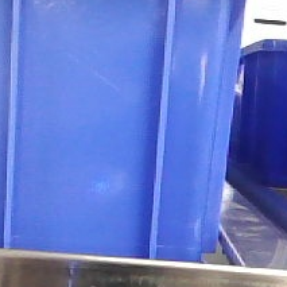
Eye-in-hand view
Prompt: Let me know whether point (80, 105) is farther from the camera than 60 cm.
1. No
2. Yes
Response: 1

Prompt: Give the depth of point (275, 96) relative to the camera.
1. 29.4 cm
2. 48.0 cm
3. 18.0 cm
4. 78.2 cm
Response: 4

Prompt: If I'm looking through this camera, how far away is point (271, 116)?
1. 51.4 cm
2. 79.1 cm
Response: 2

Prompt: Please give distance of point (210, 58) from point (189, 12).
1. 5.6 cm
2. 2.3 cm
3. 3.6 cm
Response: 2

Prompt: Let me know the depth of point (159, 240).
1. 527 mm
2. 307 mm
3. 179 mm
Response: 2

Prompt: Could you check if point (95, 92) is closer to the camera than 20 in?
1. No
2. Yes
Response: 2

